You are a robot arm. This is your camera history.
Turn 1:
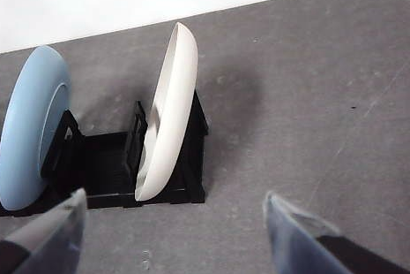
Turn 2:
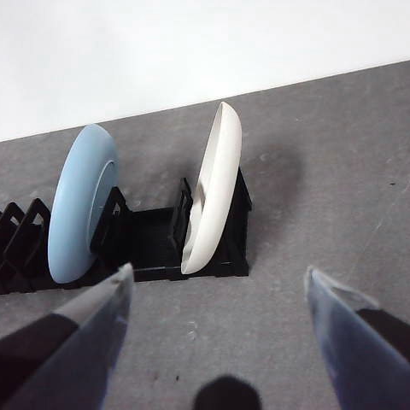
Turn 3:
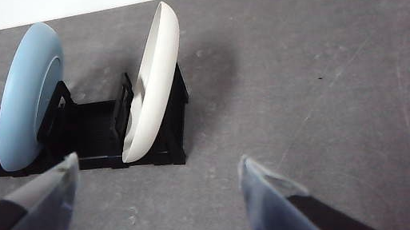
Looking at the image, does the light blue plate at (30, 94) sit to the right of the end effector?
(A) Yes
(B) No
(B) No
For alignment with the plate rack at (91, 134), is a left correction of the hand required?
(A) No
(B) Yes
(B) Yes
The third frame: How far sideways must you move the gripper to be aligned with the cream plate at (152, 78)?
left: 0.007 m
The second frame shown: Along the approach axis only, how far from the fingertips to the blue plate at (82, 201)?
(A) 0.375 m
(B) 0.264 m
(B) 0.264 m
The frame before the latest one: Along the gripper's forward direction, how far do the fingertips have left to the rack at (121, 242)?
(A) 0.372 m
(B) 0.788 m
(A) 0.372 m
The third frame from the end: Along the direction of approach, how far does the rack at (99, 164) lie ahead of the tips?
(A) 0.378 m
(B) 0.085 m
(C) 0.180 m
(A) 0.378 m
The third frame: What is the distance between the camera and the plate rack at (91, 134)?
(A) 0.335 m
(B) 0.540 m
(B) 0.540 m
